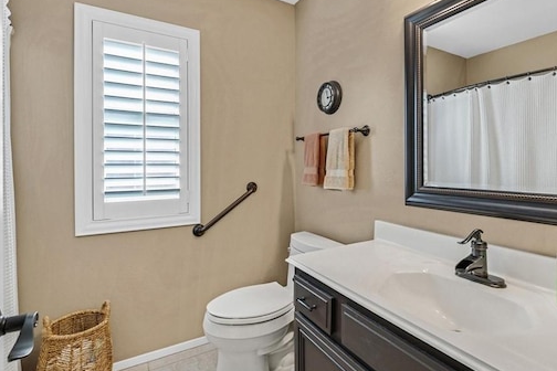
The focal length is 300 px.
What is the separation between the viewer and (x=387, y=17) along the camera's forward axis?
1.48 meters

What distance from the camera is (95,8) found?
5.79 ft

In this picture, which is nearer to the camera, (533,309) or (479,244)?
(533,309)

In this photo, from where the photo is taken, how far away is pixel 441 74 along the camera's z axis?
4.09ft

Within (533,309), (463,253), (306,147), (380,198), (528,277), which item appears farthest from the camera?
(306,147)

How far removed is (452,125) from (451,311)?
72 centimetres

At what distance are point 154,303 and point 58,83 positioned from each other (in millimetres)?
1409

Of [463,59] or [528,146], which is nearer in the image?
[528,146]

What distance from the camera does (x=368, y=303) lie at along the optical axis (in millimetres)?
910

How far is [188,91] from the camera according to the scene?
2026mm

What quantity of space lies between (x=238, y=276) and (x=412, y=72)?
1756 mm

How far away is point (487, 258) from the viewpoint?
108 cm

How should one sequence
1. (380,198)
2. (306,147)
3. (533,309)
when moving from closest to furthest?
(533,309)
(380,198)
(306,147)

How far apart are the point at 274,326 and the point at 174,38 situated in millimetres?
1843

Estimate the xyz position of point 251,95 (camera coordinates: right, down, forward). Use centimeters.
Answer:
(-19, -67, 224)

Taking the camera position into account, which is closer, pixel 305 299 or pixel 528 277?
pixel 528 277

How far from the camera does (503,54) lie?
103 centimetres

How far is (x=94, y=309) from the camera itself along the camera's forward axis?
1.88m

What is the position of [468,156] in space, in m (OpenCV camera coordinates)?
(0.77, -0.12, 1.18)

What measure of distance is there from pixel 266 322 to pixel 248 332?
103 mm

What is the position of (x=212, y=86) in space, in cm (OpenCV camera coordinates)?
(-45, -69, 210)

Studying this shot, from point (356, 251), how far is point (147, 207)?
1.31m

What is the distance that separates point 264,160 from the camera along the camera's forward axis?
2.32m
